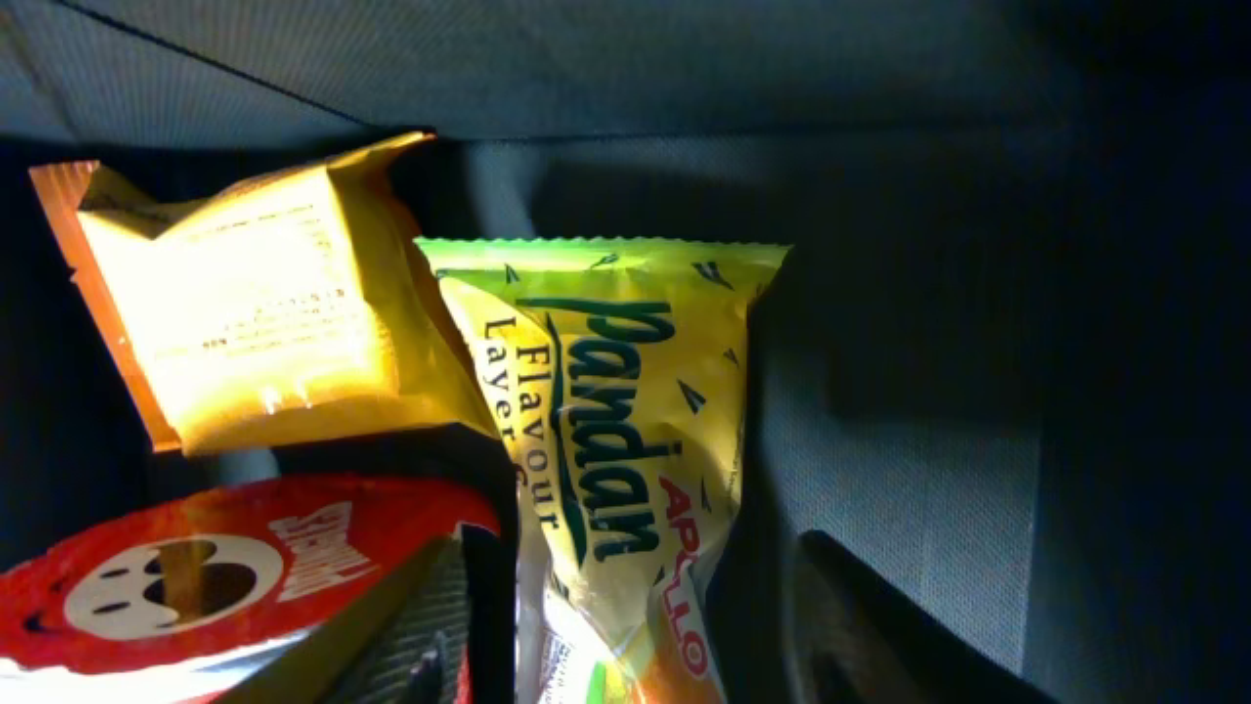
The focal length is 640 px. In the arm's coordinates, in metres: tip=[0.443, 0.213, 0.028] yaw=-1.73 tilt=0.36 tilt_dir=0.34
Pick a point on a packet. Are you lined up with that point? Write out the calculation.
Packet: pixel (258, 286)
Spot straight below the gripper: (618, 581)
Offset right in the image ≈ -0.059 m
Offset up in the image ≈ 0.043 m
Image right, in the arm's axes = (cos(yaw), sin(yaw)) = (cos(-1.73), sin(-1.73)) = (-0.159, -0.987)
Image up, in the arm's axes = (-sin(yaw), cos(yaw)) = (0.987, -0.159)
Move = offset right × image right + offset up × image up = -0.059 × (-0.159, -0.987) + 0.043 × (0.987, -0.159) = (0.052, 0.051) m
Goal = tip + move = (0.443, 0.213) + (0.052, 0.051) = (0.495, 0.264) m
Distance to move = √(0.052² + 0.051²) = 0.073 m
Lined up (within 0.02 m)? 0.073 ≥ 0.02, so no
